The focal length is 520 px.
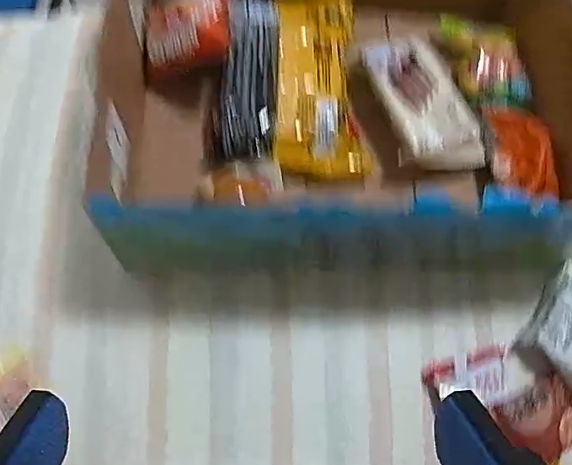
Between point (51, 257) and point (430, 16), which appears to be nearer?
point (51, 257)

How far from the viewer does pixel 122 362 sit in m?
0.312

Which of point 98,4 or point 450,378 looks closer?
point 450,378

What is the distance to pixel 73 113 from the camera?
36.9 cm

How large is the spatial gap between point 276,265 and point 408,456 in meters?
0.156

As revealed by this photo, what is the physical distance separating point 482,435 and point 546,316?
11.64 inches

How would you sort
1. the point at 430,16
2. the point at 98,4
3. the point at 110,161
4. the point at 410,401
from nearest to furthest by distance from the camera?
the point at 110,161 < the point at 410,401 < the point at 430,16 < the point at 98,4

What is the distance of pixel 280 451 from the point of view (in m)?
0.306

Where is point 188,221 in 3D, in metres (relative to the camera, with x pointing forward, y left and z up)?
(0.257, 0.049, 0.005)

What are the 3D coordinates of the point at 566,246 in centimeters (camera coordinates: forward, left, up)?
(32.8, -19.9, -0.8)

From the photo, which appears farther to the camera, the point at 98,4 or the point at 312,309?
the point at 98,4

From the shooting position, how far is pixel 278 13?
379mm

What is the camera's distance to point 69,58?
0.386 metres

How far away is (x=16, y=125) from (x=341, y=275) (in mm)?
273

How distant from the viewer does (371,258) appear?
1.081 ft

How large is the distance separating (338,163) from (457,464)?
0.277 m

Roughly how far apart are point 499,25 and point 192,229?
0.361 metres

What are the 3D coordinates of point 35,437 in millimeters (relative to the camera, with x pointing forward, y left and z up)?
(91, 51, -42)

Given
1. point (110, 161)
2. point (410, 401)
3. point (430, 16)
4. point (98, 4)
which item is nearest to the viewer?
point (110, 161)

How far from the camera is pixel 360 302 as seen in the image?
34.7 cm

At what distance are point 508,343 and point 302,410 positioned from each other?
0.528 feet

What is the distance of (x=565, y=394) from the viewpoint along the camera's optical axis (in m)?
0.331

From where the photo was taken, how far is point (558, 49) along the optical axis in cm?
36.8
